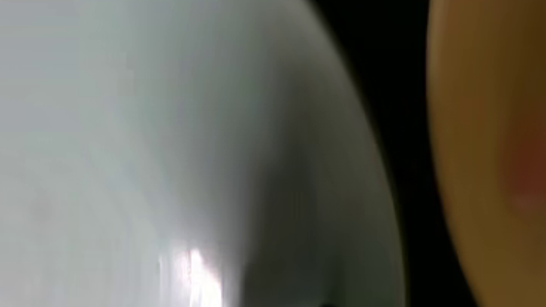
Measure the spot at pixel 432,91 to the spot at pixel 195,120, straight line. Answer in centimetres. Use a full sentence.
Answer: A string stretched from the spot at pixel 432,91 to the spot at pixel 195,120 would measure 4.5 centimetres.
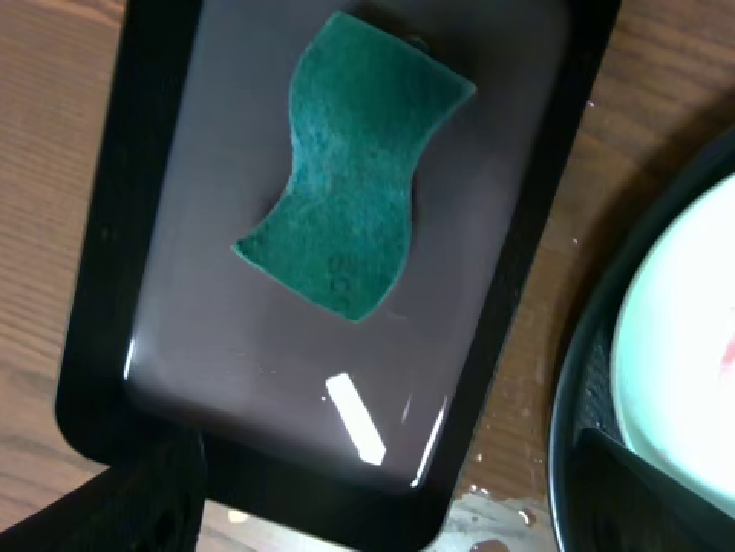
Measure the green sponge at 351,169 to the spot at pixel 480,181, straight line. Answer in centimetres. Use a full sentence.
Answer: A string stretched from the green sponge at 351,169 to the spot at pixel 480,181 would measure 6.3 centimetres.
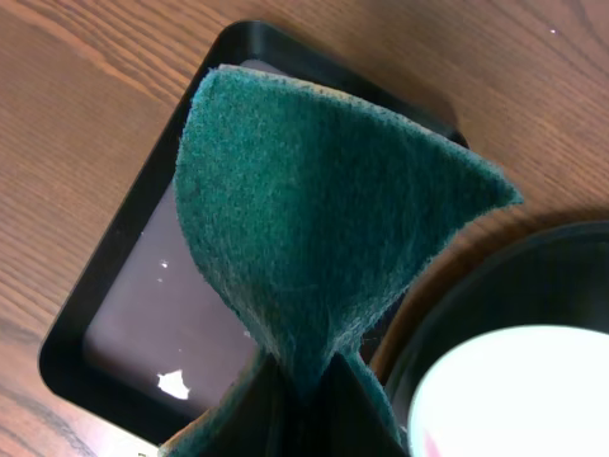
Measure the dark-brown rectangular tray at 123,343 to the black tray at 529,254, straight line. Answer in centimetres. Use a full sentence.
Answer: A string stretched from the dark-brown rectangular tray at 123,343 to the black tray at 529,254 would measure 30.4 centimetres.
